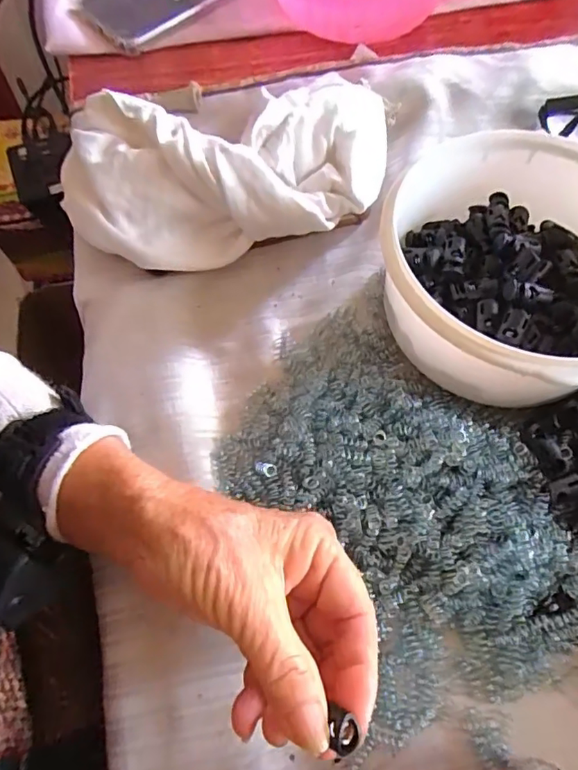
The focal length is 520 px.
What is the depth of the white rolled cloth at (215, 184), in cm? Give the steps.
Endpoints: (61, 184), (386, 161)
Real size ≈ 22.1 cm
Size in the image = √((386 − 61)² + (184 − 161)²) = 326 px
Depth = focal length × real size ÷ size in the image = 520 × 22.1 ÷ 326 = 35.3 cm
